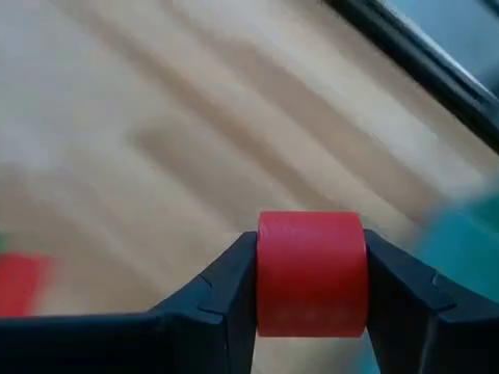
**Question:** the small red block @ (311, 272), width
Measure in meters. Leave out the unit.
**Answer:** 0.029

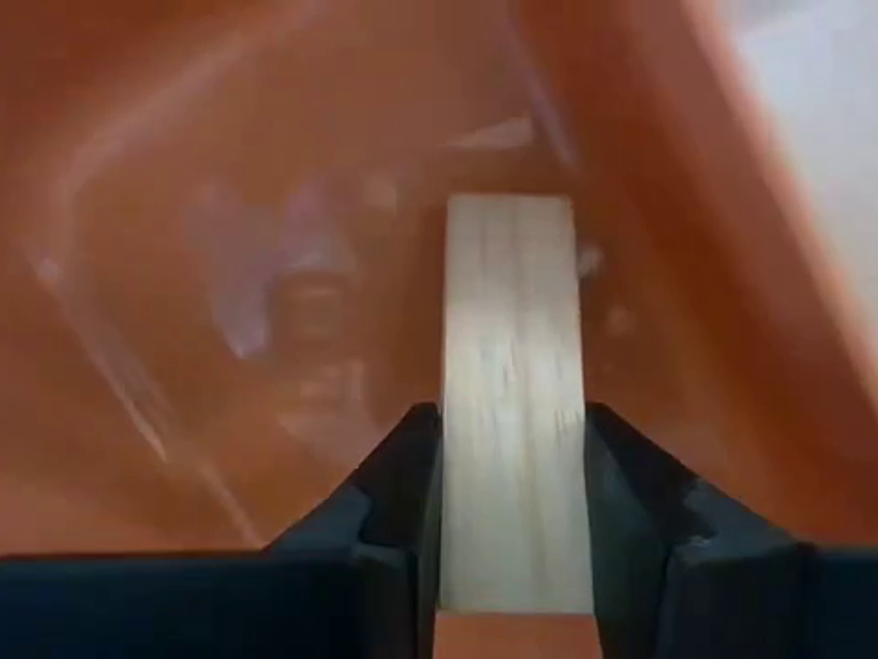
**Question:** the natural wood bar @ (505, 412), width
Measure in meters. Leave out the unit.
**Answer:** 0.024

